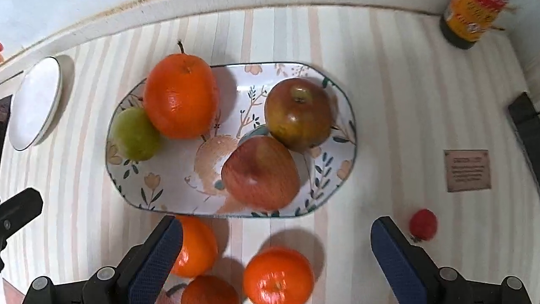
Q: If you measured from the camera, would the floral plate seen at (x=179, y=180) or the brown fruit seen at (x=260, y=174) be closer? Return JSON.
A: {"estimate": "brown fruit"}
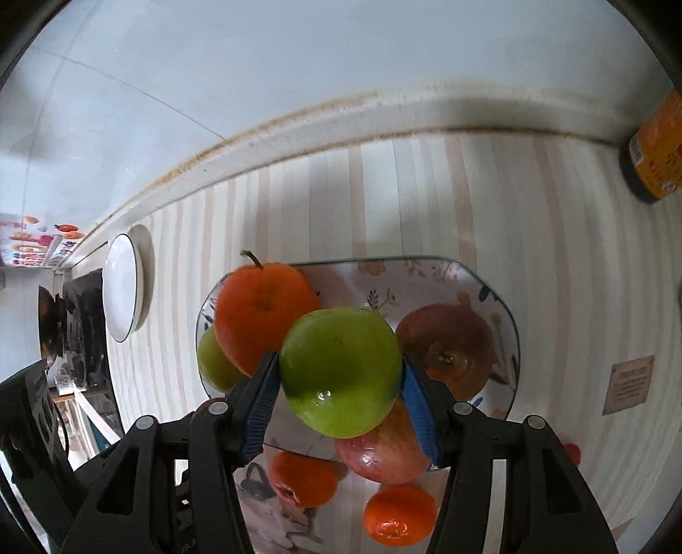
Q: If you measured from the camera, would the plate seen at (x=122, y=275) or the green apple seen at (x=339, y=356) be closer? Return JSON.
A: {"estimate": "green apple"}
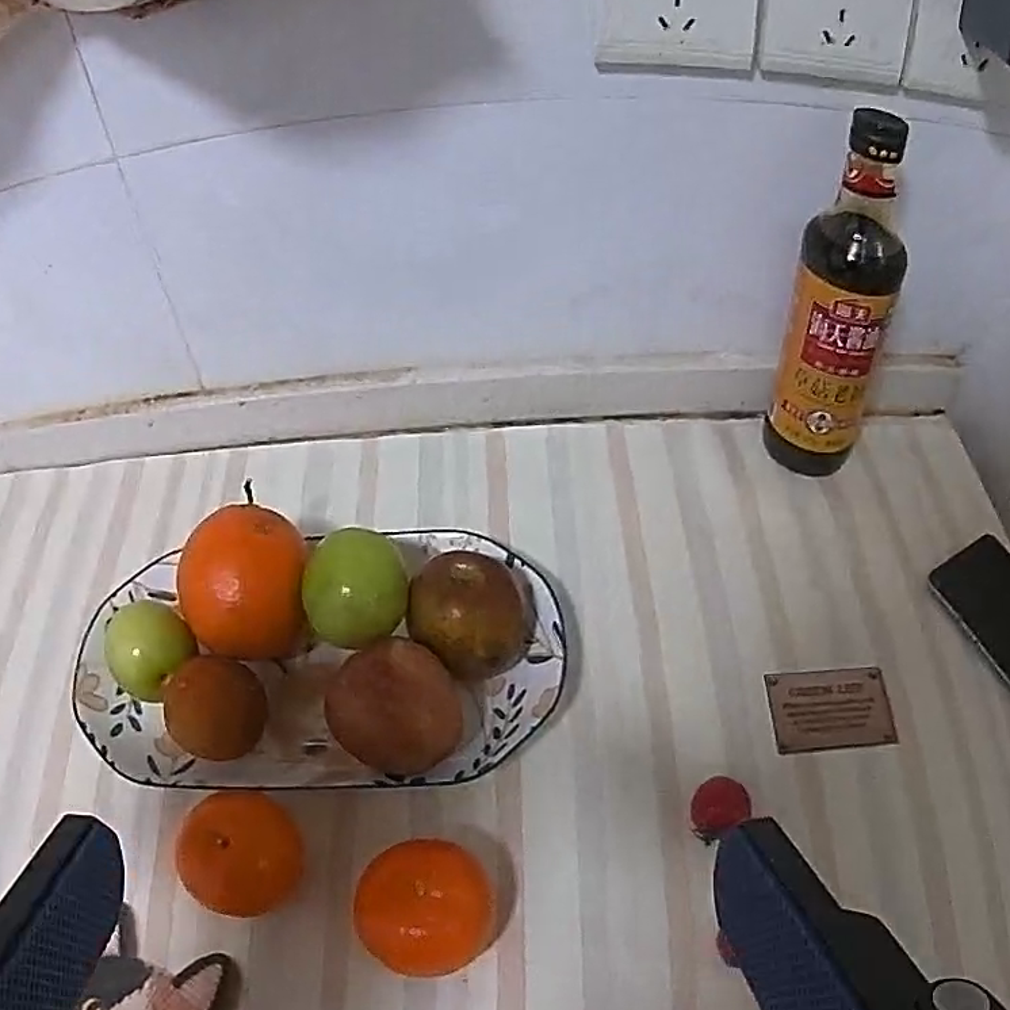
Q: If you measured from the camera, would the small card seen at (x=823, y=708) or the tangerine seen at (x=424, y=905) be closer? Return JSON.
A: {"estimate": "tangerine"}
